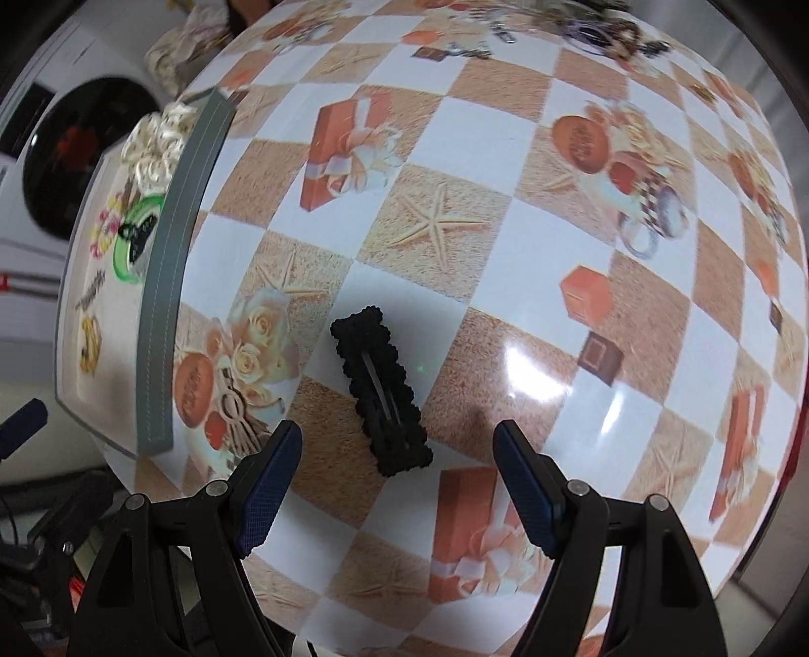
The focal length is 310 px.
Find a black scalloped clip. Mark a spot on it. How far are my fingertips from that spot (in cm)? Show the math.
Where the fingertips would meet: pixel (399, 431), depth: about 12.9 cm
Black scalloped clip: pixel (374, 373), depth: about 15.1 cm
Forward = object depth - fingertip depth = 15.1 - 12.9 = 2.2 cm
Right of the fingertips: about -1.2 cm
Down from the fingertips: about -2.3 cm
Total distance = sqrt(forward^2 + right^2 + down^2) = sqrt(2.2^2 + (-1.2)^2 + (-2.3)^2) = 3.4 cm
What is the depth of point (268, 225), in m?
0.172
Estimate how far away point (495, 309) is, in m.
0.146
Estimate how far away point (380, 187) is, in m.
0.161
